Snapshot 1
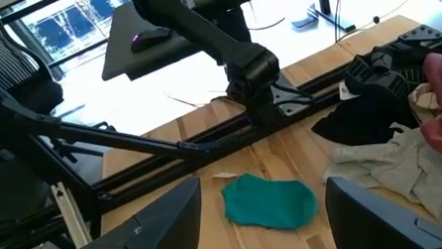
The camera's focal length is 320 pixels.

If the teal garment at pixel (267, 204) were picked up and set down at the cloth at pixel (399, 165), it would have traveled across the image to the right.
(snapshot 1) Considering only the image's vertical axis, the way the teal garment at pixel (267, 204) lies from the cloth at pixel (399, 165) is down.
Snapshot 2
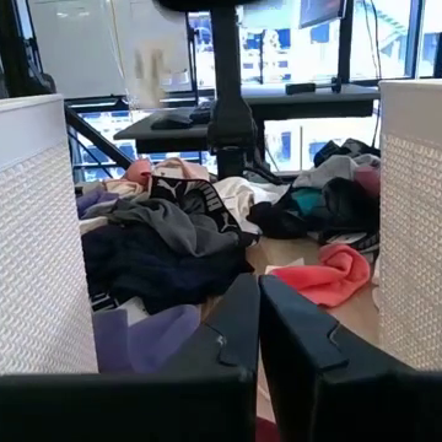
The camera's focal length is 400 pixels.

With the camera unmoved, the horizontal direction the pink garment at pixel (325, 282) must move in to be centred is left.
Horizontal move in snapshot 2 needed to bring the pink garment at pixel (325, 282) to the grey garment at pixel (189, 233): left.
